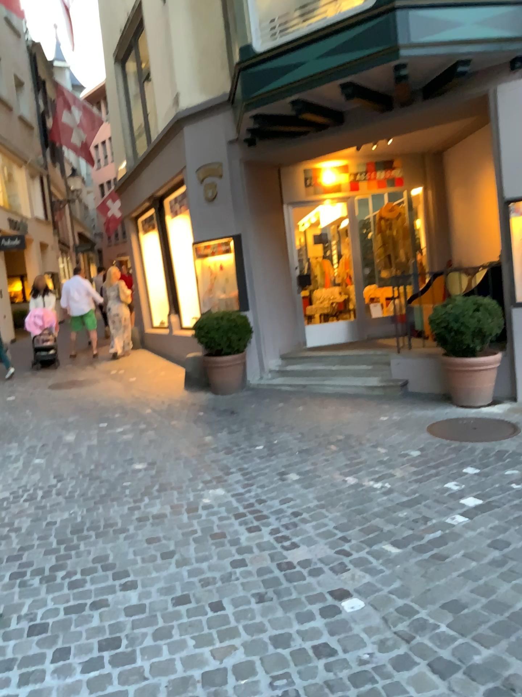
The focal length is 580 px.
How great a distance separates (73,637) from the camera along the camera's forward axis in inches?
92.5

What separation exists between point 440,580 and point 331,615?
54 cm

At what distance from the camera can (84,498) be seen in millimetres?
3963

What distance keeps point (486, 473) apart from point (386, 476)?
65 cm

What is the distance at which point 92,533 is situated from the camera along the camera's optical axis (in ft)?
11.0

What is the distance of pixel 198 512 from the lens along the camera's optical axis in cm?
357

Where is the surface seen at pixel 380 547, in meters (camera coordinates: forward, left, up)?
(2.91, -0.61, -1.03)

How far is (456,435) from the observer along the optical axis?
471cm

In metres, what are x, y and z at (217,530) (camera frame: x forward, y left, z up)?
(3.27, 0.24, -1.07)

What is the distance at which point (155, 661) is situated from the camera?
2172 millimetres

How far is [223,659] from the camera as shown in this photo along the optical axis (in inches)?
85.0

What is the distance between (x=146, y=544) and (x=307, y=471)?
140cm

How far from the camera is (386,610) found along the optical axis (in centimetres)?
238

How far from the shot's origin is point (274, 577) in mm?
2713

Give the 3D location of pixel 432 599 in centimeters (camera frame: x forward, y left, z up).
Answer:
(242, -72, -108)
